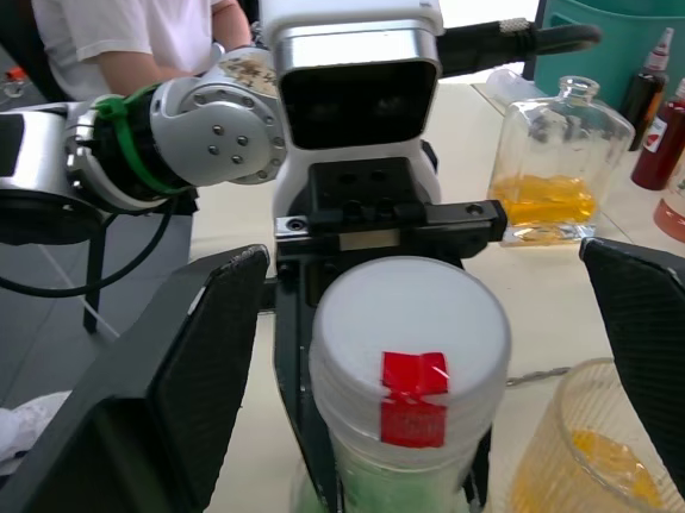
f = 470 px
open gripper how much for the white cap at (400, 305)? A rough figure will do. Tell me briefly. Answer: 0.03 metres, roughly.
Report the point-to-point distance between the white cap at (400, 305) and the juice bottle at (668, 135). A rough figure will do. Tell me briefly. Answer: About 0.50 metres.
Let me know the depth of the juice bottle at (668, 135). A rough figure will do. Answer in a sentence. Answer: It's 0.48 metres away.
